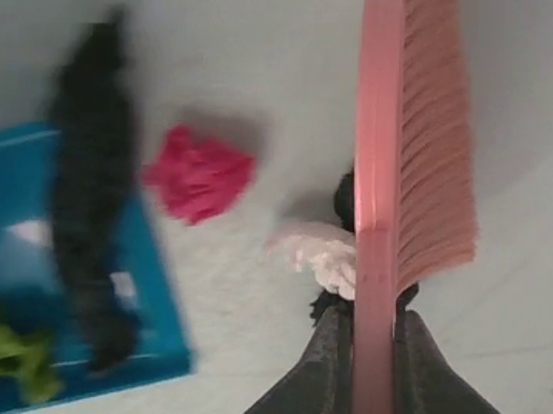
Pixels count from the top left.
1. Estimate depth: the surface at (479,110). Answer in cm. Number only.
24.8
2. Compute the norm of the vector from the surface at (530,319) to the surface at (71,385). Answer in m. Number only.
0.205
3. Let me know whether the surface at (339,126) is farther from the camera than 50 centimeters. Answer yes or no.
no
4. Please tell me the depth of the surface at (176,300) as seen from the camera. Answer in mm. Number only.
300
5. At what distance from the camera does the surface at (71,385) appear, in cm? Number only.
30.4
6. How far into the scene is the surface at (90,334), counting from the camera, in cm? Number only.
29.1
